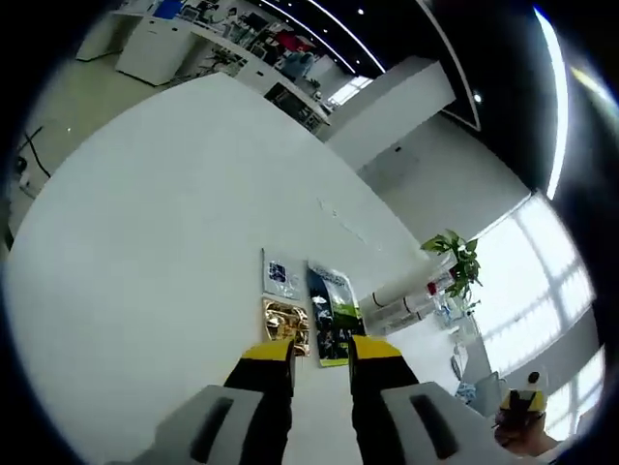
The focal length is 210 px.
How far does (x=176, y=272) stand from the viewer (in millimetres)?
147

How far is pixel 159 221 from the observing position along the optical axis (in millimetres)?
152

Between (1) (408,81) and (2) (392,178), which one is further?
(2) (392,178)

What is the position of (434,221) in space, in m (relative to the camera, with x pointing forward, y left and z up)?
(2.387, -1.539, 0.316)

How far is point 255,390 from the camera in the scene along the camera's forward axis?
61 mm

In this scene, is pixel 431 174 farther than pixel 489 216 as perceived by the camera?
Yes

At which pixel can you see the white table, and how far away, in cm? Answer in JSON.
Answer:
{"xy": [174, 242], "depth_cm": 15.8}

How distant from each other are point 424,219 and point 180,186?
281.4 centimetres

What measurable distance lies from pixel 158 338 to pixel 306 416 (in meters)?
0.16

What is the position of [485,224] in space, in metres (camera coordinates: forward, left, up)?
(1.902, -2.062, 0.260)

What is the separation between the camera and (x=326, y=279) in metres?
0.31

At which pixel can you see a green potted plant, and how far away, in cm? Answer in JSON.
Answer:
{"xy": [455, 257], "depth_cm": 26.9}

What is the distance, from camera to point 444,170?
2.46 metres

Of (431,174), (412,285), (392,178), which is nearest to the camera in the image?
(412,285)

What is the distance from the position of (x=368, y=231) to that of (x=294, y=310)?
444mm

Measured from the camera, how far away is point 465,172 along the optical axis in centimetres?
222.1

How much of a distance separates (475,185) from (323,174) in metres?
2.66

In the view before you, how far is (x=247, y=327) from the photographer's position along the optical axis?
0.571 feet

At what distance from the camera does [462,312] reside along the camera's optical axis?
3.329 feet
